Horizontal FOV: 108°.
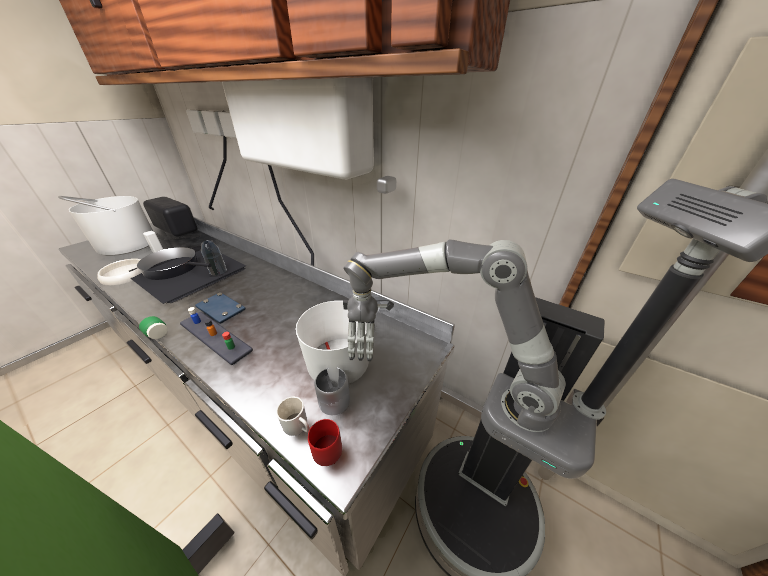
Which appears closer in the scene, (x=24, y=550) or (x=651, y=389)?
(x=24, y=550)

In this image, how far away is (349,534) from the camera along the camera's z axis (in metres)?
1.019

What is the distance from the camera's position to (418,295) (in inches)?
71.51

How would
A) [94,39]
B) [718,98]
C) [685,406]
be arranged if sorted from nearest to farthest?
[718,98]
[685,406]
[94,39]

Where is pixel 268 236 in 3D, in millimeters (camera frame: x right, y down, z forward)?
(-1050, -468, 2526)

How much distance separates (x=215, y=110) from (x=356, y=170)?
1.586 metres

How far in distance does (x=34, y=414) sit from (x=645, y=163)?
372.5cm

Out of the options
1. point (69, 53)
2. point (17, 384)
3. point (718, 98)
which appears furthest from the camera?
point (17, 384)

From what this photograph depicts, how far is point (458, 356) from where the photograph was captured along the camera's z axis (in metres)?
1.870

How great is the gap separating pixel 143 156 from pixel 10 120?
0.730 m

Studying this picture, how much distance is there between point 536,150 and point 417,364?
0.997 metres

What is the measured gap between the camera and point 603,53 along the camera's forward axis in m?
0.880

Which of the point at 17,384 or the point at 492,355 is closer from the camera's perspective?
the point at 492,355

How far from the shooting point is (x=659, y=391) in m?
1.146

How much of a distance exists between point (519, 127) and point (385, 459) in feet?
4.497

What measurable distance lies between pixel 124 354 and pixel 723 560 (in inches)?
163.70

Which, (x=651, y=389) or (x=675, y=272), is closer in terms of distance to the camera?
(x=675, y=272)

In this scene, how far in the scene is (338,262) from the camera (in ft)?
6.981

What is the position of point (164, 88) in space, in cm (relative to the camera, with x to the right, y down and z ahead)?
(-186.6, -169.6, 236.3)

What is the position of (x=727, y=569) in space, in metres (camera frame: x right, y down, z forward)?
(1.666, 1.365, 1.348)

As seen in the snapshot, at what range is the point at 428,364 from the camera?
1.221 meters

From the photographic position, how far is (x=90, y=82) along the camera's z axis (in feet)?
7.028

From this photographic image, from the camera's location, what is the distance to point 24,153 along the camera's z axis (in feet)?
6.561
